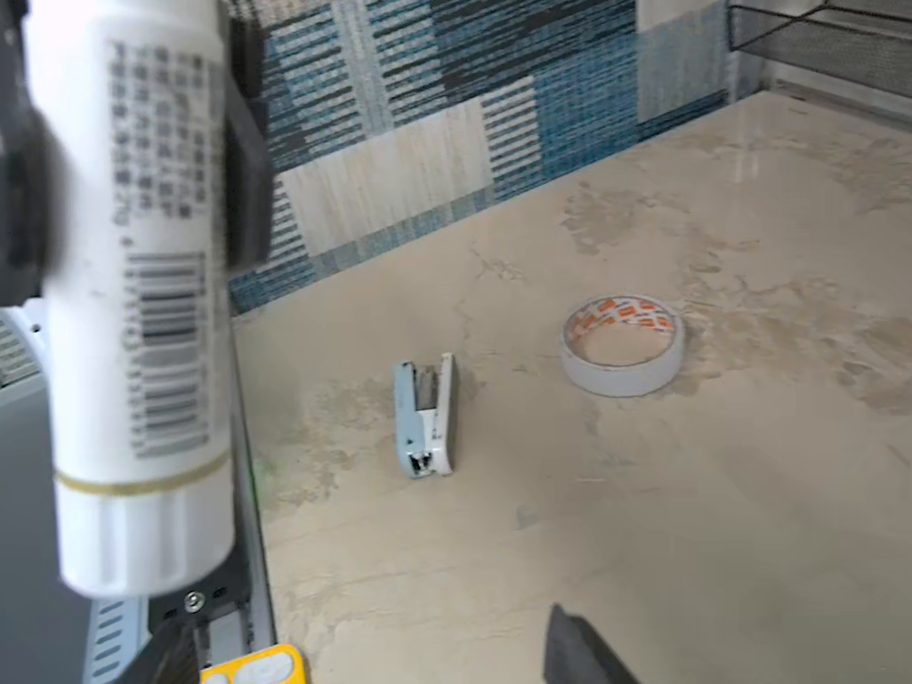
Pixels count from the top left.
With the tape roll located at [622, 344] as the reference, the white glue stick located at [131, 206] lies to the left in the picture.
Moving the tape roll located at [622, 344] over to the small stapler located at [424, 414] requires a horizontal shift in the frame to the left.
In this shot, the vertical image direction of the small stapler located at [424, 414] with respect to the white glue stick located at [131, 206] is down.
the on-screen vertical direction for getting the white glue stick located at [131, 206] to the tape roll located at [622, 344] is down
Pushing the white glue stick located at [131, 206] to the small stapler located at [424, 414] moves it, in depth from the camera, farther
